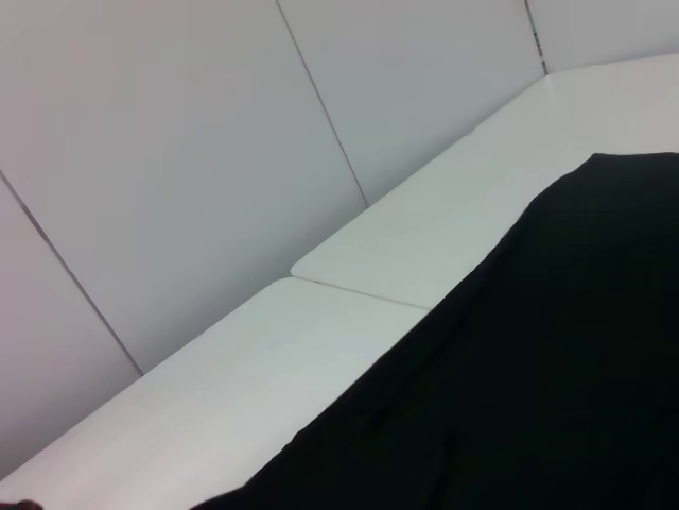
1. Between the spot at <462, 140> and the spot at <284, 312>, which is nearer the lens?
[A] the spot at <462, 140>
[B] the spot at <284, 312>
[B]
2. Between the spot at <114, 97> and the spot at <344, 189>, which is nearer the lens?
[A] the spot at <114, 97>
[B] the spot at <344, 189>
[A]
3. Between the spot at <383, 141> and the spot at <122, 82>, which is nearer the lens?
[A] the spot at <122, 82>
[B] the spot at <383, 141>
[A]
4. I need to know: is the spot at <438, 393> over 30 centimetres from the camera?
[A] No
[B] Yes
[B]
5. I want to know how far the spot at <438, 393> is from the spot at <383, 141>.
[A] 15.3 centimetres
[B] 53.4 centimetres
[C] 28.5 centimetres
[B]
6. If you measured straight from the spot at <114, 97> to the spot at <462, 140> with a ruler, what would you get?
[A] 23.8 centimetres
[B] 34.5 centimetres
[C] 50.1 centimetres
[C]
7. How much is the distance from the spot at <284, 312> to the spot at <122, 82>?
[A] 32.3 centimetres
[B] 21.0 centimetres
[A]
